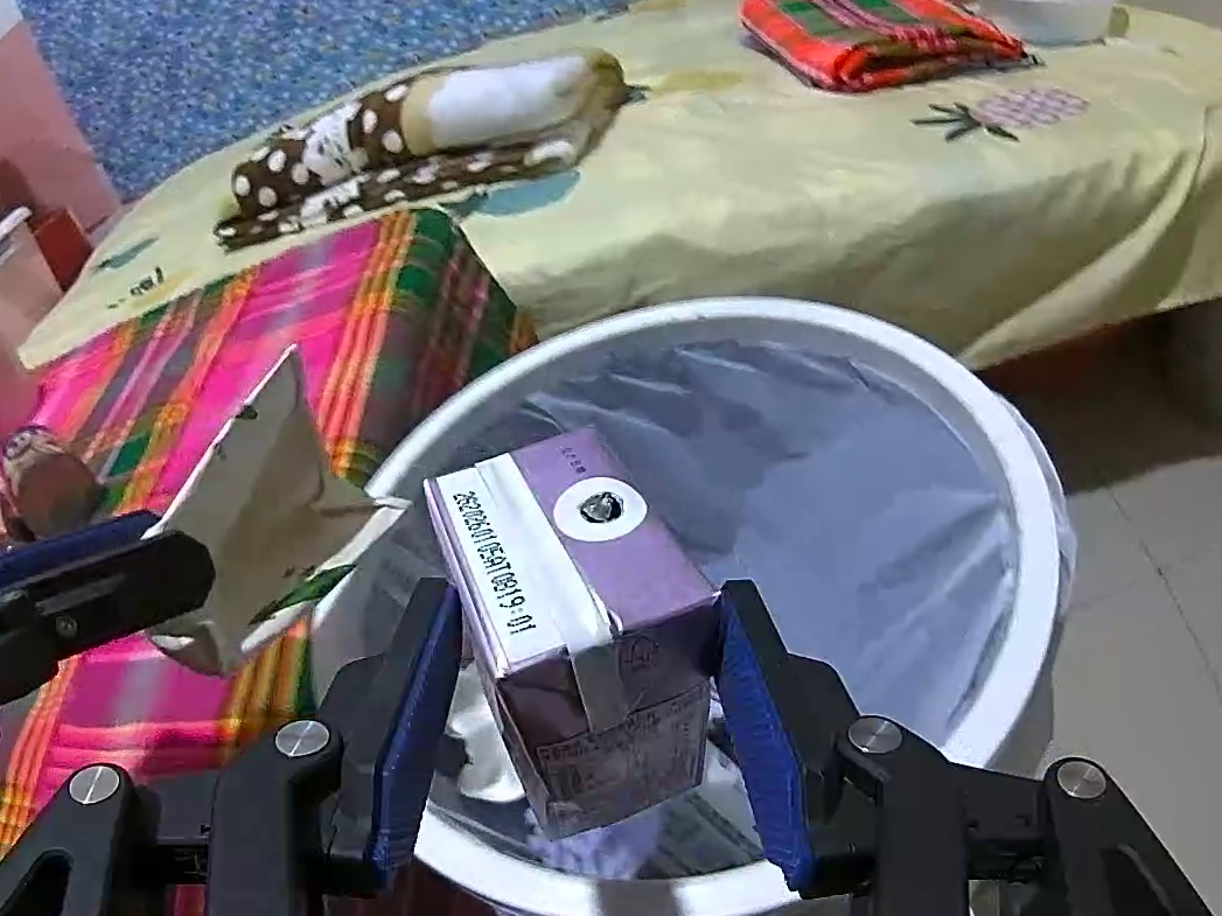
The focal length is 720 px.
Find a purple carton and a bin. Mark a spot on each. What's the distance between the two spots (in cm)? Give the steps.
Purple carton: pixel (585, 584), depth ≈ 10.9 cm
Bin: pixel (1005, 420), depth ≈ 20.3 cm
Difference across the image ≈ 14.0 cm
Depth difference = 20.3 - 10.9 = 9.4 cm
Straight-line distance = √(difference across the image² + depth difference²) = √(14.0² + 9.4²) = 16.9 cm
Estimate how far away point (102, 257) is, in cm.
117.1
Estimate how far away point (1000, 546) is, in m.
0.19
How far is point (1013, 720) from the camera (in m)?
0.14
